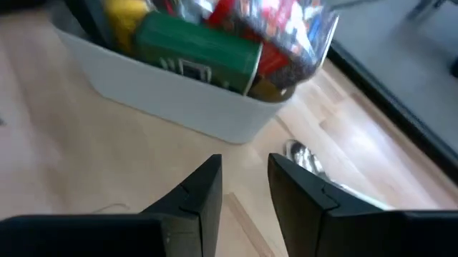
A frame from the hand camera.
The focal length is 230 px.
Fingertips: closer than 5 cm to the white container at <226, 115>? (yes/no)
no
